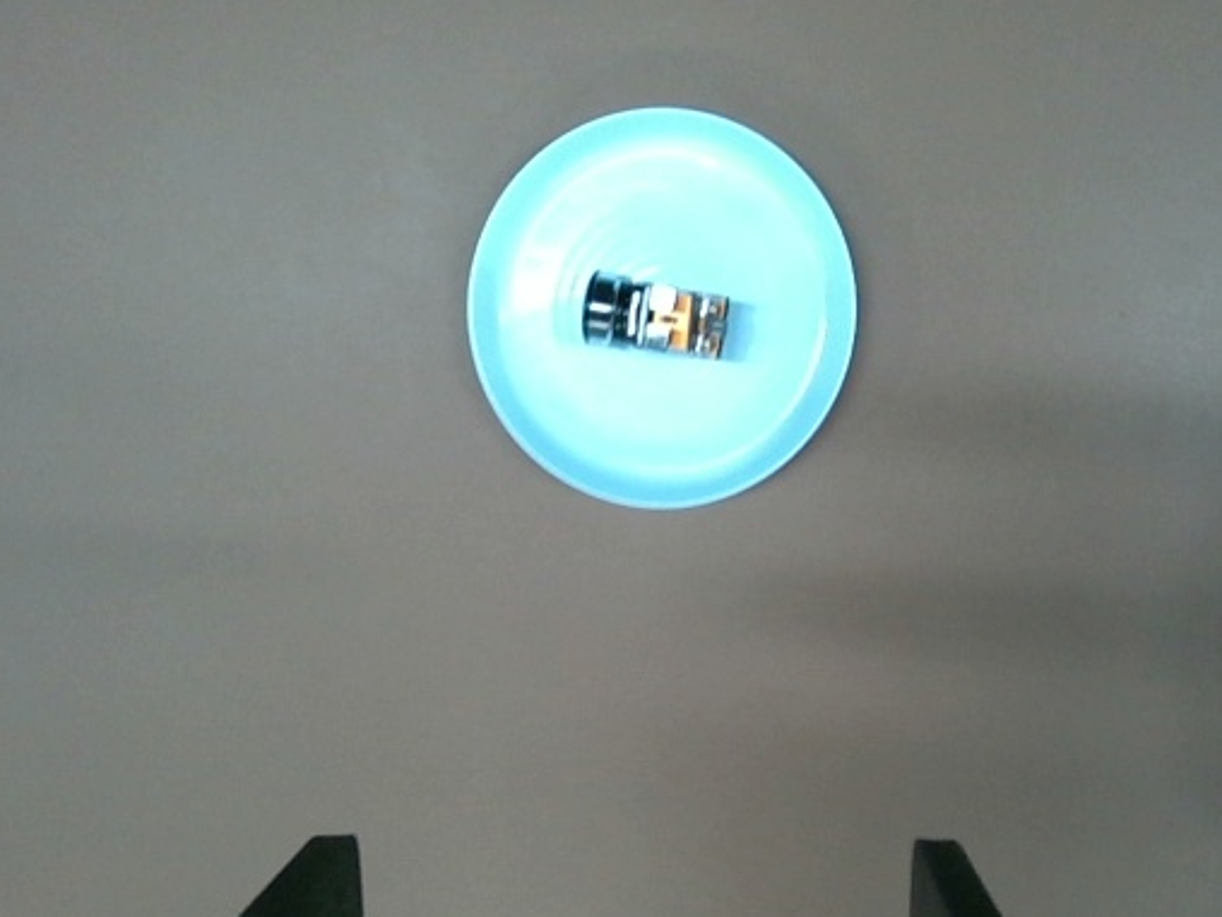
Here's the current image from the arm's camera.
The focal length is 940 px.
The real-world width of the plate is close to 186 millimetres.
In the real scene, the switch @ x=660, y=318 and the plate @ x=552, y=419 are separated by 80 millimetres, point to point.
